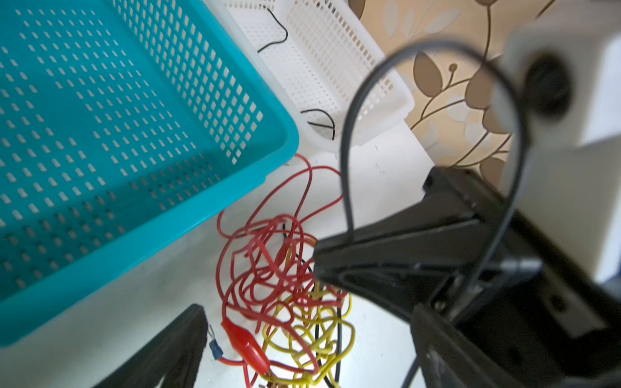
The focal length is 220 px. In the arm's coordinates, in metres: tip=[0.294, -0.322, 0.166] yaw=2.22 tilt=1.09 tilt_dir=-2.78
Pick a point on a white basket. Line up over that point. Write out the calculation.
White basket: pixel (320, 65)
Spot straight below the gripper: (233, 328)
Gap right in the picture ≈ 0.084 m
Gap up in the picture ≈ 0.417 m
Picture right, in the arm's axes = (cos(yaw), sin(yaw)) = (cos(2.22), sin(2.22)) = (-0.605, 0.797)
Picture up, in the arm's axes = (-sin(yaw), cos(yaw)) = (-0.797, -0.605)
Move = gap right * picture right + gap up * picture up = 0.084 * (-0.605, 0.797) + 0.417 * (-0.797, -0.605) = (-0.383, -0.185) m
Target = tip + move = (0.294, -0.322) + (-0.383, -0.185) = (-0.089, -0.507) m
Length of the move = sqrt((-0.383)^2 + (-0.185)^2) = 0.425 m
Lined up to begin with (within 0.02 m)? 0.425 >= 0.02, so no
